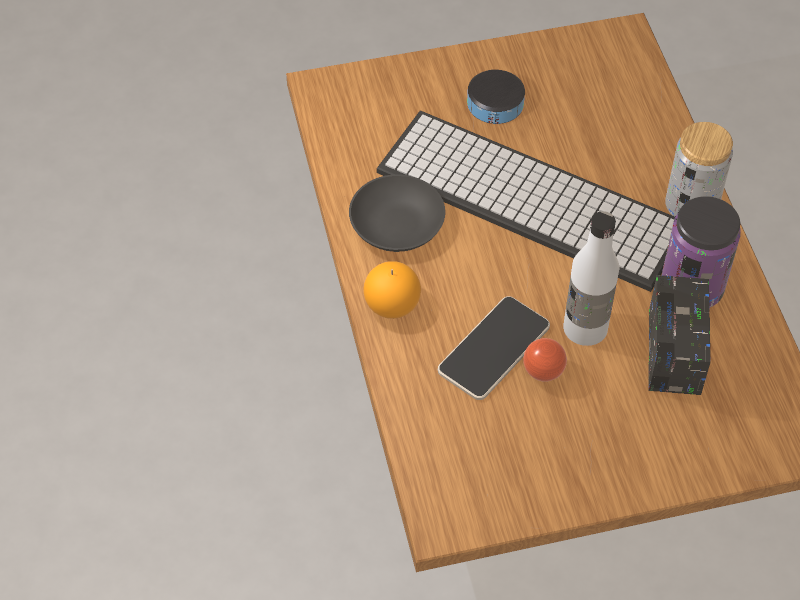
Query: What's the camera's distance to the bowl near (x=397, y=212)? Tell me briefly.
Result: Around 7 feet.
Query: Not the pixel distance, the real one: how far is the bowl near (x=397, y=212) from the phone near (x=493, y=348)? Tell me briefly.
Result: About 1 foot, straight-line.
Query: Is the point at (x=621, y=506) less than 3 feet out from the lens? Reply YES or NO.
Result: NO
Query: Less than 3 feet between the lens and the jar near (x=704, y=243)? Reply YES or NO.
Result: NO
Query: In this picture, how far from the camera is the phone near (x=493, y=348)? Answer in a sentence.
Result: It's 7 feet away.
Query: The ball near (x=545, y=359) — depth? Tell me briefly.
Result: 7 feet or so.
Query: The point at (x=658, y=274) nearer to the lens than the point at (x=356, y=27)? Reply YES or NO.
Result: YES
